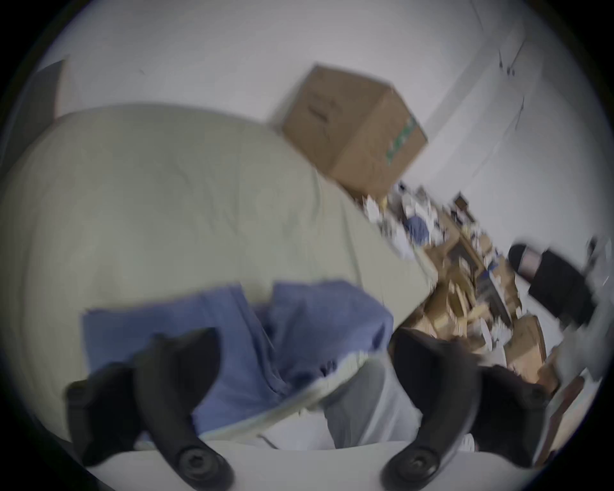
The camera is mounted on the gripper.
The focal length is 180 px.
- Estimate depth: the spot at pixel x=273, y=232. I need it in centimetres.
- 36.5cm
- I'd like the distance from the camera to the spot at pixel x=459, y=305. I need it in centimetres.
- 93.2cm
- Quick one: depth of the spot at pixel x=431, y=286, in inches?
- 26.0in
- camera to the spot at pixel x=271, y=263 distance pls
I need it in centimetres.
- 31.1cm
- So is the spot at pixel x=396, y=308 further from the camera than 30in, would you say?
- no
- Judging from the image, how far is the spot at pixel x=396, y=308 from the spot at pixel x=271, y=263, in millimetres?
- 337mm
